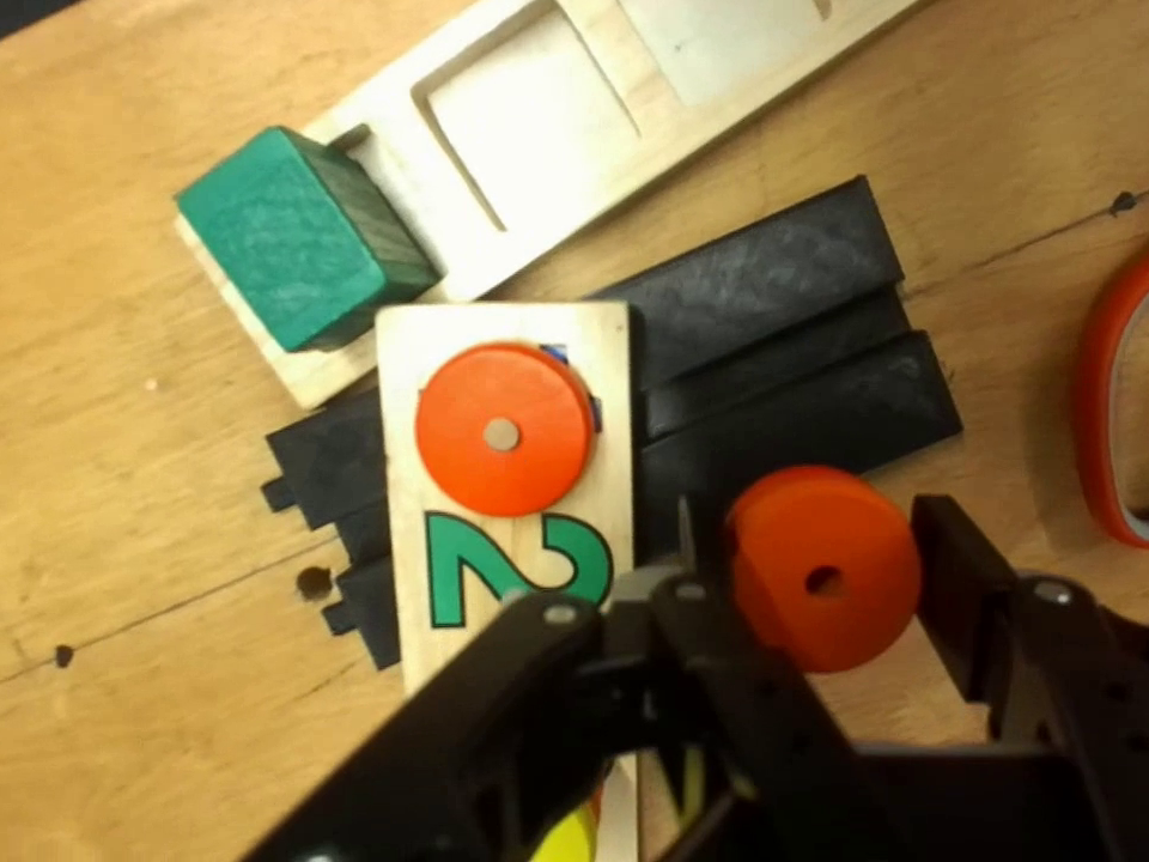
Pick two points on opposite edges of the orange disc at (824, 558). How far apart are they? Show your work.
Actual span ≈ 3.7 cm
Edge pixels: (813, 466), (839, 670)
Span in pixels = √((839 - 813)² + (670 - 466)²) = 206 px
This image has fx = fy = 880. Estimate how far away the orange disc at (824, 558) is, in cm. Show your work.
Distance = focal length × actual span / span in pixels = 880 × 3.7 / 206 = 15.8 cm
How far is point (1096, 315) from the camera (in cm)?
20.9
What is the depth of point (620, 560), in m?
0.193
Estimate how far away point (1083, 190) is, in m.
0.211
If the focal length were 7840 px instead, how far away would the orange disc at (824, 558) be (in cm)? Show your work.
Distance = focal length × actual span / span in pixels = 7840 × 3.7 / 206 = 140.8 cm
